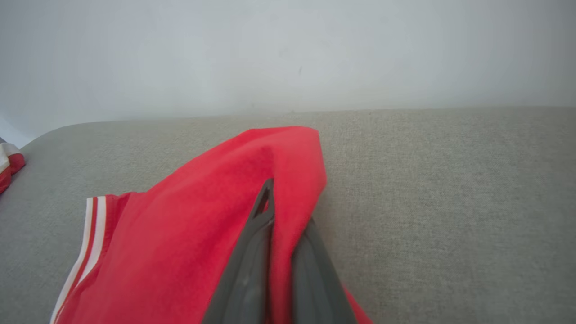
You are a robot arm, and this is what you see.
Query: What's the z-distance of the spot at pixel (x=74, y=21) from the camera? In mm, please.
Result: About 386 millimeters
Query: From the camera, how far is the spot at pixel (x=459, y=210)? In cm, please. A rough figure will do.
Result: About 15 centimeters
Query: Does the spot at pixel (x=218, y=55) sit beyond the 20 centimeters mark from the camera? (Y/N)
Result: Y
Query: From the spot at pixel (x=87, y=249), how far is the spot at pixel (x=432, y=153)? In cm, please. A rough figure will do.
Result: About 29 centimeters
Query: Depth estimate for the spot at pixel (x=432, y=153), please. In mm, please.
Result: About 192 millimeters
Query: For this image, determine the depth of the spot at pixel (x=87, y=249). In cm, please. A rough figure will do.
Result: About 16 centimeters
